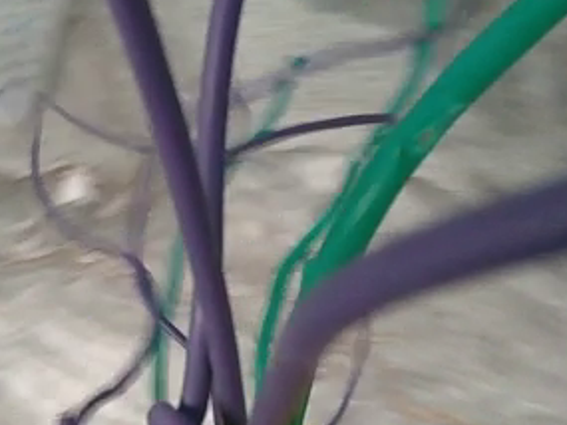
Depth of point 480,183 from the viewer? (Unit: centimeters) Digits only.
25.3
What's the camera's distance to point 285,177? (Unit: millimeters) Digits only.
295
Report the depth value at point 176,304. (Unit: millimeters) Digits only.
308
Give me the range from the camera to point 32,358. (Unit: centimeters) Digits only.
34.5
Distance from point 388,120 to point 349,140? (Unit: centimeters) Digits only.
1.7
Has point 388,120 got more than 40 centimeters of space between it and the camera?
No.
